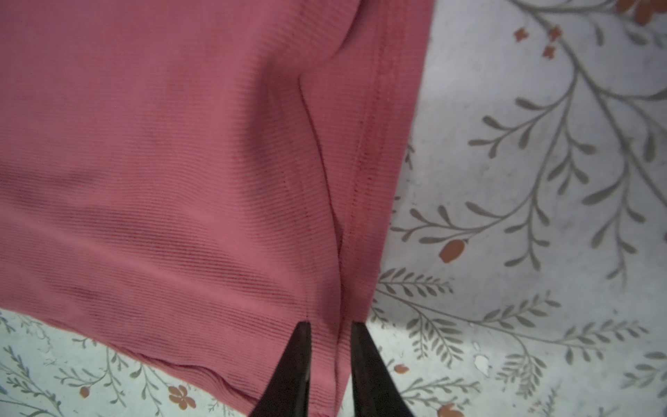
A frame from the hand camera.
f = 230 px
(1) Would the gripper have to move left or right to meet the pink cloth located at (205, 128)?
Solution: Left
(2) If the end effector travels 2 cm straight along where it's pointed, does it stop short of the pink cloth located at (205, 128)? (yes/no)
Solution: Yes
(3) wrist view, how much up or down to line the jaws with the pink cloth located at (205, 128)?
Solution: Up 7.1 cm
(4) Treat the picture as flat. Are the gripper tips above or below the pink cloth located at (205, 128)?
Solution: Below
